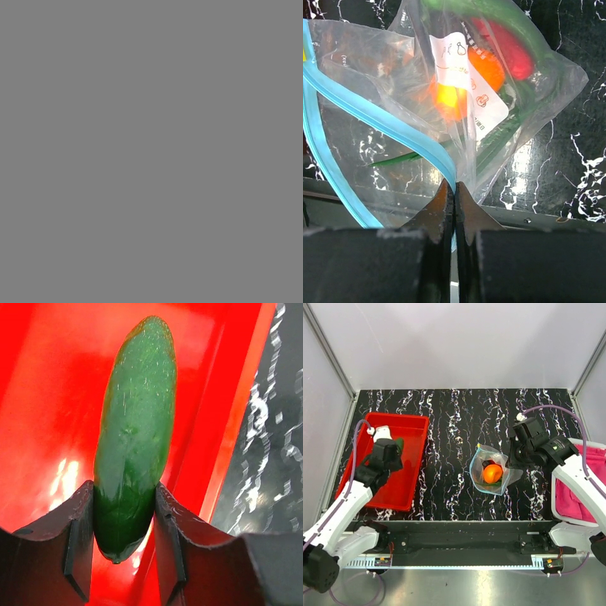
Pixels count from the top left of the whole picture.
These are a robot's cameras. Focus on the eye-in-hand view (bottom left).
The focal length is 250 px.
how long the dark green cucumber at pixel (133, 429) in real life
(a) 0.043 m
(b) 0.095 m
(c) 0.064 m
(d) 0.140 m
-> (d)
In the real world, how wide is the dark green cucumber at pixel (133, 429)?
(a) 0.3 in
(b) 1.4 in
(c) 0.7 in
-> (b)
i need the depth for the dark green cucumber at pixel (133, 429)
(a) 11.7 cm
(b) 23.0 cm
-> (a)
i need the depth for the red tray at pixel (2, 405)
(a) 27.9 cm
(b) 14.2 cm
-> (a)
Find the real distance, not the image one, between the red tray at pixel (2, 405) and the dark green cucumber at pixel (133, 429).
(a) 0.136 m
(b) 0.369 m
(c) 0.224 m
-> (c)
